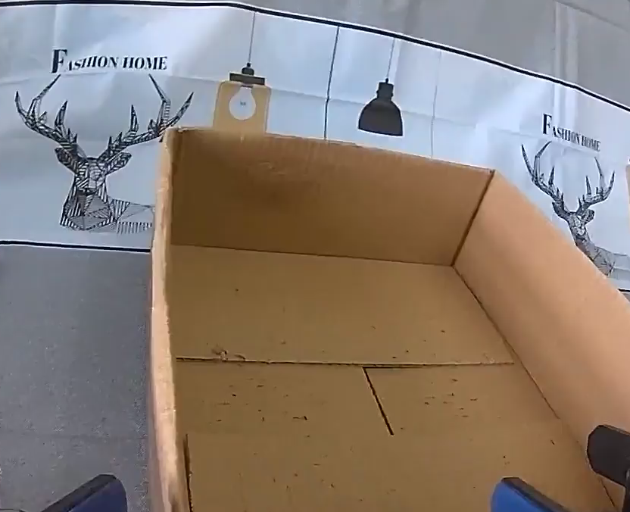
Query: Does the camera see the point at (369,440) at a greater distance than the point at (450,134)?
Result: No
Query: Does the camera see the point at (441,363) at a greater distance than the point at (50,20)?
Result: No
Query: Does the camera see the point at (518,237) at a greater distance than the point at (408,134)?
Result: No
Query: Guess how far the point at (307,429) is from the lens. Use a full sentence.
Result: The point at (307,429) is at a depth of 12.9 inches.
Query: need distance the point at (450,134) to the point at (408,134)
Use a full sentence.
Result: The straight-line distance between the point at (450,134) and the point at (408,134) is 2.3 inches.
